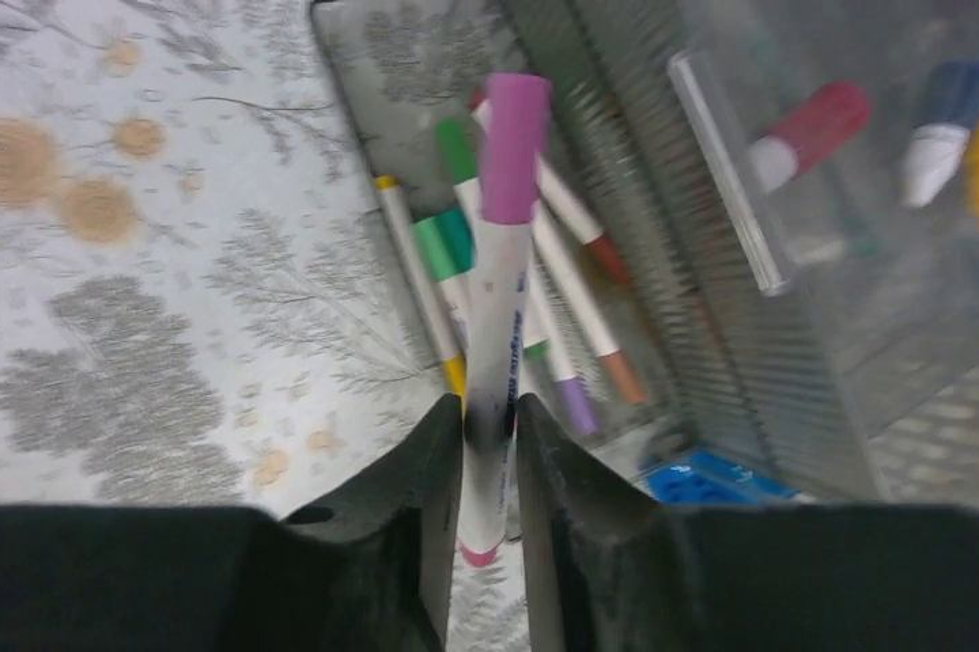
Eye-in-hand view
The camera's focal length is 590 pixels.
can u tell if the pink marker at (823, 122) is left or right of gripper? Right.
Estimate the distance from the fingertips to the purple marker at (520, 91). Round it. Approximately 8 centimetres.
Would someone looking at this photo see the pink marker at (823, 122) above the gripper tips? Yes.
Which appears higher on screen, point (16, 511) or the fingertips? The fingertips.
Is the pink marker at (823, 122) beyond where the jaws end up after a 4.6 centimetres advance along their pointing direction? Yes.
